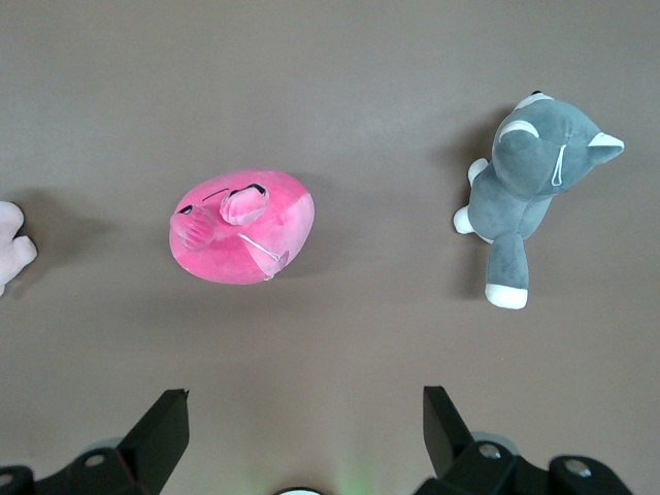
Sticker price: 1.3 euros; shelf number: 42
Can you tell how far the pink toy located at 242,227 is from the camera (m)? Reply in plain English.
Its depth is about 0.446 meters.
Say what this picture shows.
It shows a few plush toys on a plain surface, with a black gripper at the bottom edge.
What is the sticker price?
The sticker price is 1.3 euros.
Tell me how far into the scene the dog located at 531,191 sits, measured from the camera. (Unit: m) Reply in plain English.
Looks like 0.475 meters.
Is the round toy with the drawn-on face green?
No, it's pink.
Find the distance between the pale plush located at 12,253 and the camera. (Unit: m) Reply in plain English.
Approximately 0.562 meters.
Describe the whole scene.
Soft toys lie spread out on a plain grey-beige surface. A round pink one is left of the middle, a grey and white dog-like one is on the right, and part of a white one shows at the left edge. Two black gripper fingers reach in from the bottom.
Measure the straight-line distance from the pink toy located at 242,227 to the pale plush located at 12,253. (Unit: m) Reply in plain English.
Estimated: 0.374 meters.
